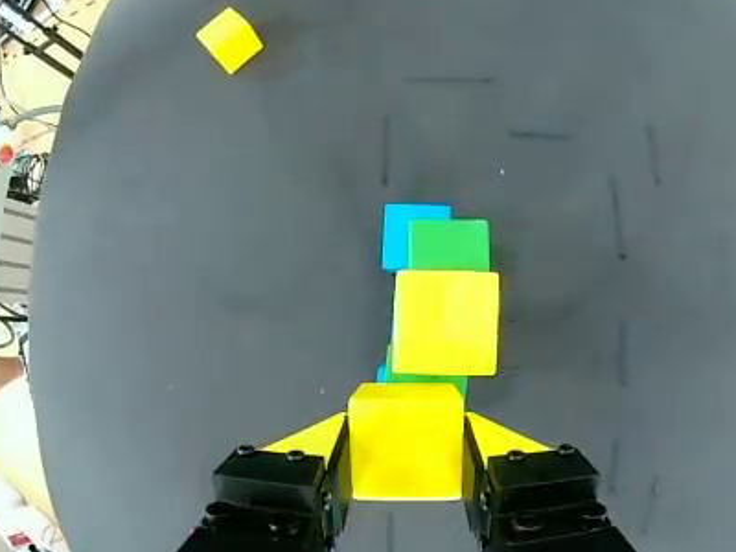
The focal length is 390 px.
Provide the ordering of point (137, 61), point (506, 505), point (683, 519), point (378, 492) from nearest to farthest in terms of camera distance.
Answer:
point (506, 505)
point (378, 492)
point (683, 519)
point (137, 61)

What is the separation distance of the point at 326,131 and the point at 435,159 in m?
0.065

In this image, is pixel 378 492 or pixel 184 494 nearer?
pixel 378 492

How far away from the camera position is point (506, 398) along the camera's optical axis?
183 mm

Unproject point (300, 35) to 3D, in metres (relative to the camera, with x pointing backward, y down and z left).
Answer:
(-0.227, -0.162, 0.051)

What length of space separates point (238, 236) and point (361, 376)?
0.348 feet

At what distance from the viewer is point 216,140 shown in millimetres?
230

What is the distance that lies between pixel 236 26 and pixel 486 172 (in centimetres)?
18.6

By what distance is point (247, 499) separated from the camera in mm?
72

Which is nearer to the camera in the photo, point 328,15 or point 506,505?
point 506,505

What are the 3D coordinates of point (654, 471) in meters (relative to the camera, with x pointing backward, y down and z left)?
(-0.160, 0.117, -0.162)

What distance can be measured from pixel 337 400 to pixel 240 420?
2.49 inches

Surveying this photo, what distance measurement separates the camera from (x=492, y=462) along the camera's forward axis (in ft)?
0.254

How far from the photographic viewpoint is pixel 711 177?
16.6 centimetres

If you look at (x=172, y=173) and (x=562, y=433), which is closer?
(x=562, y=433)

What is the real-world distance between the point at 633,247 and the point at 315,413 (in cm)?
19.6

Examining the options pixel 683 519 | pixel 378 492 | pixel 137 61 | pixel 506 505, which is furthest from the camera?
pixel 137 61

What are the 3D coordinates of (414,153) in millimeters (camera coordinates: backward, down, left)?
(-204, -67, -24)

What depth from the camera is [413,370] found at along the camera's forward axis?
108 millimetres

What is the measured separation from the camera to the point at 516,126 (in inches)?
7.65

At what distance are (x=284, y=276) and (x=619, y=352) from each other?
186 mm

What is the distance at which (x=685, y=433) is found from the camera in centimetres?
15.8

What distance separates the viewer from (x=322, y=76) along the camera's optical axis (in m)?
0.219
